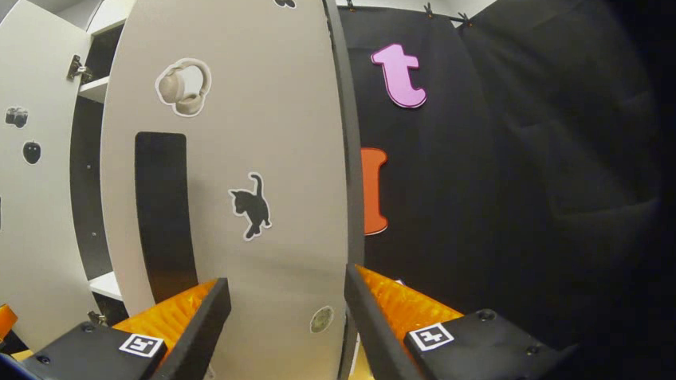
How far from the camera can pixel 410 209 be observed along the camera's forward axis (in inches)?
33.59

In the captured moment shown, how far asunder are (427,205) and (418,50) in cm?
68.8

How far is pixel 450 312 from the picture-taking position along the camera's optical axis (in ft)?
0.313

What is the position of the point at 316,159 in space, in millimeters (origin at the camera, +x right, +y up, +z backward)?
(-22, 35, -262)

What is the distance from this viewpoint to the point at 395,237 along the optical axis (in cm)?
85.3

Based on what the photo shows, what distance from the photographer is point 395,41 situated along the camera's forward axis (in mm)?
857

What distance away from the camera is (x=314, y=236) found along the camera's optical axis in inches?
10.18

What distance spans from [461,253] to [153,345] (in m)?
0.993

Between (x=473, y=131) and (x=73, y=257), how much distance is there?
1241mm

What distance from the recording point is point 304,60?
252 mm

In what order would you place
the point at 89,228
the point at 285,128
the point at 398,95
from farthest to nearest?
the point at 398,95 → the point at 89,228 → the point at 285,128

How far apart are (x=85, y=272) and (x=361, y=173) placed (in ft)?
1.880

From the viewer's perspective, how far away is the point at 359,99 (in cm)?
82.8

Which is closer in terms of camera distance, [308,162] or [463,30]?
[308,162]

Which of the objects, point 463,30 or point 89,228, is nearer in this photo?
point 89,228

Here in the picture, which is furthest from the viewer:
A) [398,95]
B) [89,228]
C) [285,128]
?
[398,95]

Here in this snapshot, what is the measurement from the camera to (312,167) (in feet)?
0.844

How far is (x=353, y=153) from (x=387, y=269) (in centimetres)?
68.8

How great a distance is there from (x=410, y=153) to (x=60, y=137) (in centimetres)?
96.3

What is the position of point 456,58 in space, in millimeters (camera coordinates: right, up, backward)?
(545, 597, -873)

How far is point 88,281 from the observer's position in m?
0.301

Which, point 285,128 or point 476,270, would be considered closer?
point 285,128

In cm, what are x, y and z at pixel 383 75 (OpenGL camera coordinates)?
(18.9, 46.4, -84.1)
